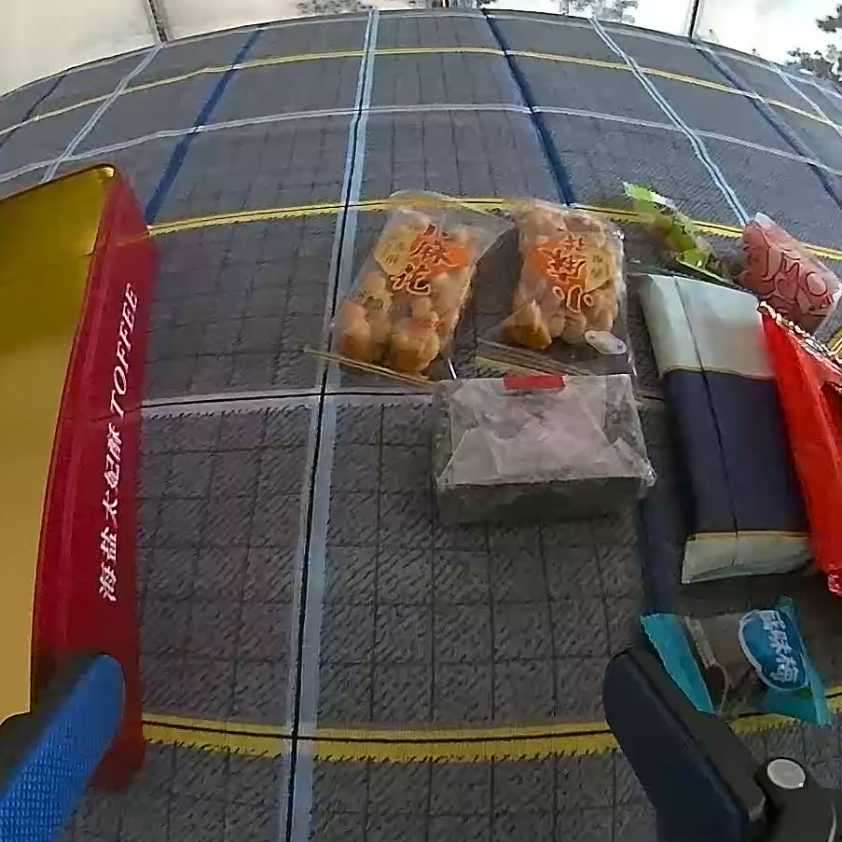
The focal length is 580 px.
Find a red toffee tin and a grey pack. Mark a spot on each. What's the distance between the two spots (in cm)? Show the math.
Red toffee tin: pixel (91, 449), depth ≈ 14.8 cm
Grey pack: pixel (534, 449), depth ≈ 14.7 cm
Difference in the image plane ≈ 12.1 cm
Depth difference = 14.8 − 14.7 = 0.1 cm
Total distance = √(difference in the image plane² + depth difference²) = √(12.1² + 0.1²) = 12.1 cm
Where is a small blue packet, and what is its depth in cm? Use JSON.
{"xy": [763, 664], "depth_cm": 11.4}
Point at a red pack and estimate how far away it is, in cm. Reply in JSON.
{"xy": [823, 468], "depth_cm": 13.5}
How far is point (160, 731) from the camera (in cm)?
14.5
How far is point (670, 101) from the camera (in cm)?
29.0
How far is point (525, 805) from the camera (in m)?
0.127
